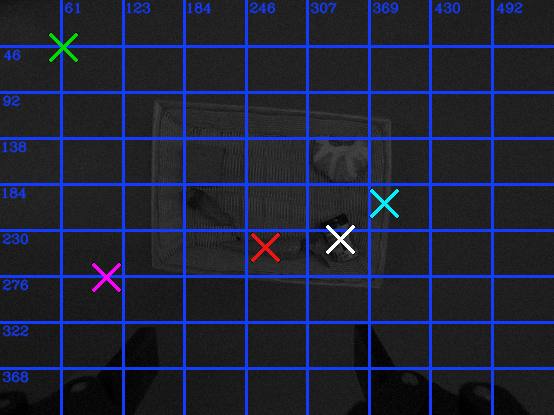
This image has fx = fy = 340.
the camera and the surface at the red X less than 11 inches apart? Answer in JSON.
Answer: {"answer": false}
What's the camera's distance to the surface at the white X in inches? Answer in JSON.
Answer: {"answer_in": 22.5}
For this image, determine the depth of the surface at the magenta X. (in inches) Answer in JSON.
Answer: {"answer_in": 24.8}
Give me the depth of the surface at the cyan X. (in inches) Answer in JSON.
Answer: {"answer_in": 22.0}
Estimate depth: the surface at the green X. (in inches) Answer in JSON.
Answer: {"answer_in": 24.2}
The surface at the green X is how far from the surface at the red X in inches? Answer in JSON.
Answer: {"answer_in": 20.7}
